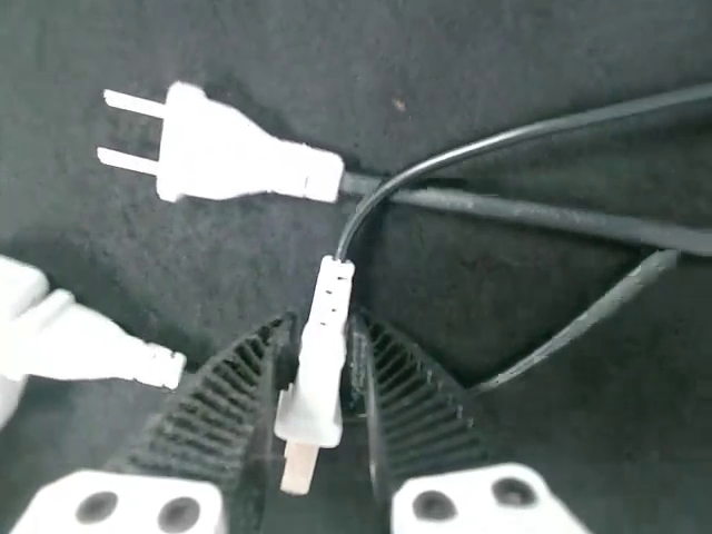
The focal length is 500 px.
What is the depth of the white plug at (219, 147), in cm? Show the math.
True size ≈ 2.1 cm
Opposite edges: (219, 200), (220, 104)
Size in the image = √((220 - 219)² + (200 - 104)²) = 96 px
Depth = focal length · true size / size in the image = 500 · 2.1 / 96 = 10.9 cm
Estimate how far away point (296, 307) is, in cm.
13.1
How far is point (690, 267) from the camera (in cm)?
11.3
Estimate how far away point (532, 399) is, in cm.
12.9
